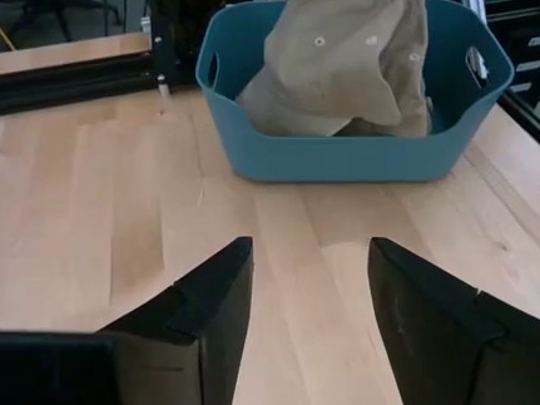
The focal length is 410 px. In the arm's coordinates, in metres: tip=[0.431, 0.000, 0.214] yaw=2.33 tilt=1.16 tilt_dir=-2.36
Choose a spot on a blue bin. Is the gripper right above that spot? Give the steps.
Blue bin: pixel (270, 158)
Spot straight below the gripper: below the image
Offset right in the image ≈ -0.017 m
Offset up in the image ≈ 0.232 m
Image right, in the arm's axes = (cos(yaw), sin(yaw)) = (cos(2.33), sin(2.33)) = (-0.688, 0.725)
Image up, in the arm's axes = (-sin(yaw), cos(yaw)) = (-0.725, -0.688)
Move = offset right · image right + offset up · image up = -0.017 · (-0.688, 0.725) + 0.232 · (-0.725, -0.688) = (-0.157, -0.172) m
New position = tip + move = (0.431, 0.000) + (-0.157, -0.172) = (0.274, -0.172) m
Distance to move = √((-0.157)² + (-0.172)²) = 0.233 m
Lined up (within 0.02 m)? 0.233 ≥ 0.02, so no
